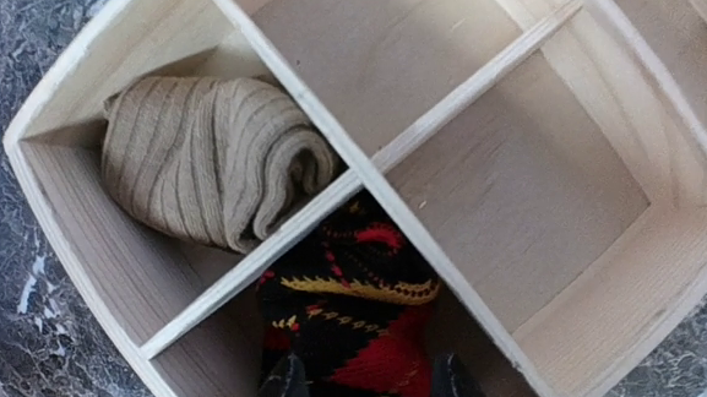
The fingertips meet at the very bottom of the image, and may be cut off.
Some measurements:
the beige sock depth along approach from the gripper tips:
3.9cm
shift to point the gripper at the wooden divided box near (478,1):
right: 3.9cm / up: 8.6cm
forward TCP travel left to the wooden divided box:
8.7cm
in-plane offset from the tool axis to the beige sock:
left: 4.3cm / up: 4.6cm
